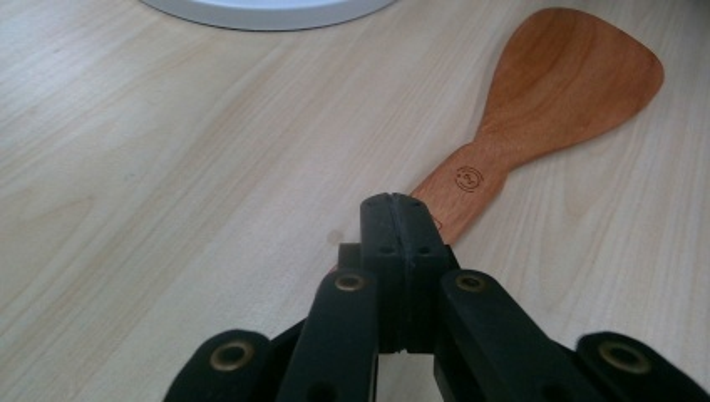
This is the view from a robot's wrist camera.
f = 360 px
(1) depth from camera for the spot at column 106, row 158
[a] 6 inches [b] 8 inches
Solution: a
(2) How far is the wooden spatula seen at column 538, row 109 from me, looking through this camera?
[a] 7 inches [b] 15 inches
Solution: a
(3) Estimate the camera's range to the spot at column 426, row 126.
[a] 7 inches [b] 13 inches
Solution: a
